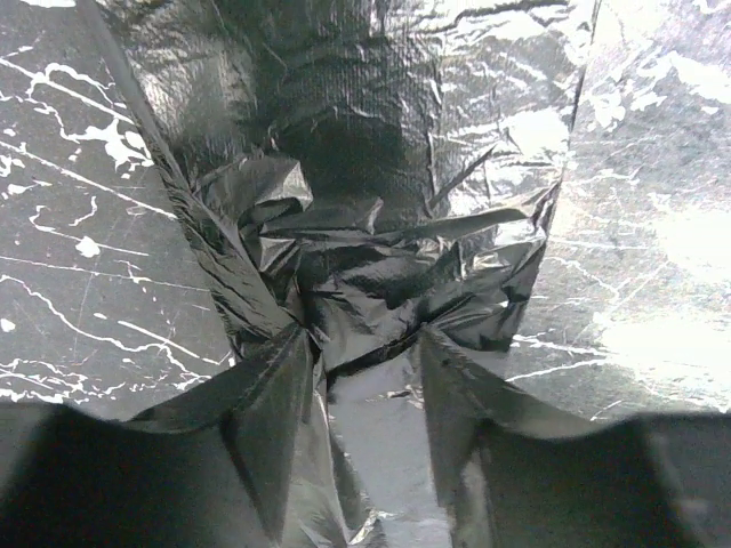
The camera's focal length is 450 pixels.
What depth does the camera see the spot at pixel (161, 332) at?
153mm
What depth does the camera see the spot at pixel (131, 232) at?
132mm
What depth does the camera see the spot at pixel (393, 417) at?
170mm
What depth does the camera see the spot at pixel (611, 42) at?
104mm
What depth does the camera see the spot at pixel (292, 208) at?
125mm
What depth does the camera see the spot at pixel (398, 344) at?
149mm
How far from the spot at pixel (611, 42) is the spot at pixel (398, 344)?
102mm
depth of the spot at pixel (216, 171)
120mm
